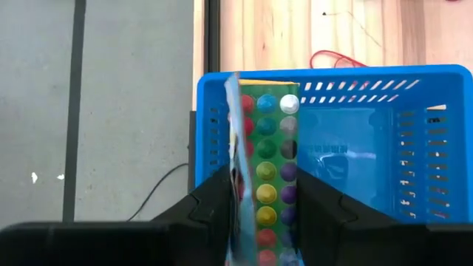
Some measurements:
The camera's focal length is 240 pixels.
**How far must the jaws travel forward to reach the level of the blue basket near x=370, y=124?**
0.080 metres

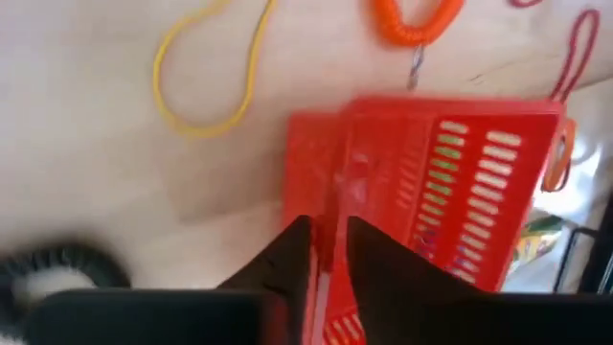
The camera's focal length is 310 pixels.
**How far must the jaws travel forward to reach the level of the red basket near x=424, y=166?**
0.063 metres

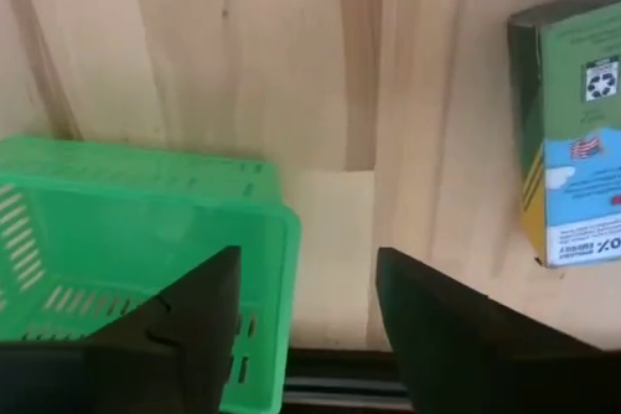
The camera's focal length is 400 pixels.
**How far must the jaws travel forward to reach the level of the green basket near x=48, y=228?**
0.099 metres

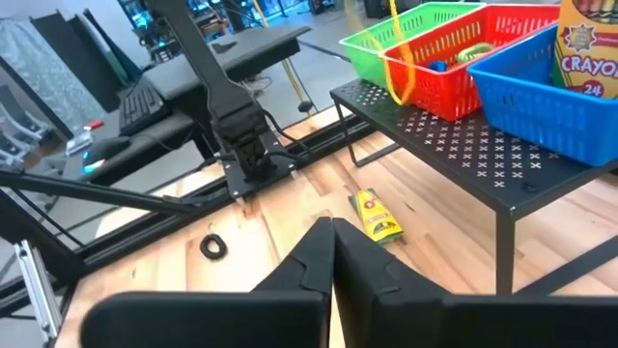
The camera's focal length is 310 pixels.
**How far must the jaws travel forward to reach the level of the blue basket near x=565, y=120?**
0.102 metres

